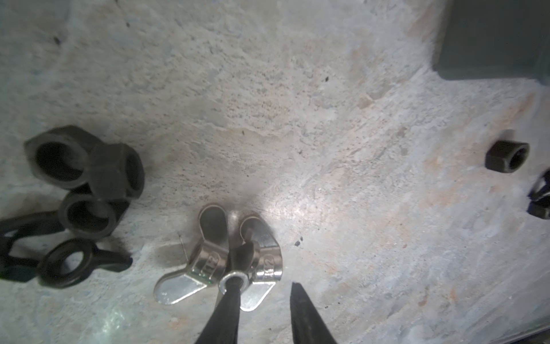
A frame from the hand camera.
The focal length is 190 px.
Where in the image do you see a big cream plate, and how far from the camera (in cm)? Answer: no big cream plate in this image
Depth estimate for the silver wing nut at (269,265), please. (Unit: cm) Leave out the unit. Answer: 10.9
